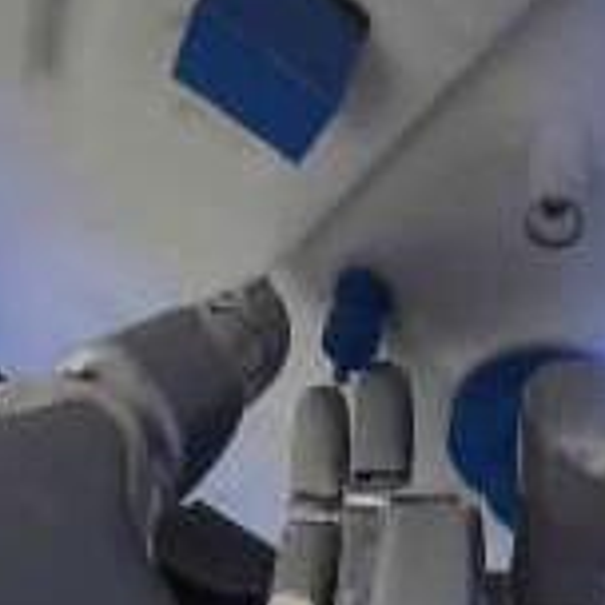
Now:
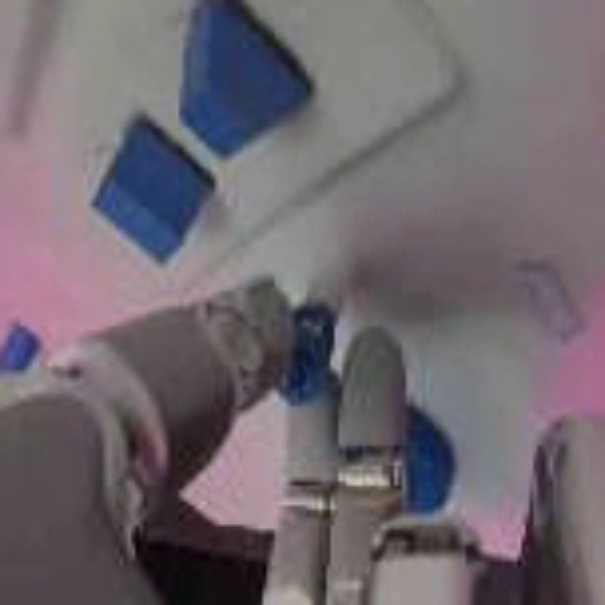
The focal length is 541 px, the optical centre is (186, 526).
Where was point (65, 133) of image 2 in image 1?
[118, 28]
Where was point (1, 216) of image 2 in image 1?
[41, 208]
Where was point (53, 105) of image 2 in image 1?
out of view
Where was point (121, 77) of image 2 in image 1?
out of view
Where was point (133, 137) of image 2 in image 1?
out of view
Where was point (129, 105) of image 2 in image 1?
out of view
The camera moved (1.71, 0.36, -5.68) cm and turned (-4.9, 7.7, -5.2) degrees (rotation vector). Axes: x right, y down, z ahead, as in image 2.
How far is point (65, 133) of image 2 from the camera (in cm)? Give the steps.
Same point in image 1: (118, 28)
Lens distortion: too large to triangulate
Depth ≈ 13.4 cm
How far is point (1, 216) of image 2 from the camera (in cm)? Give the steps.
Same point in image 1: (41, 208)
Lens distortion: too large to triangulate
Depth ≈ 19.2 cm
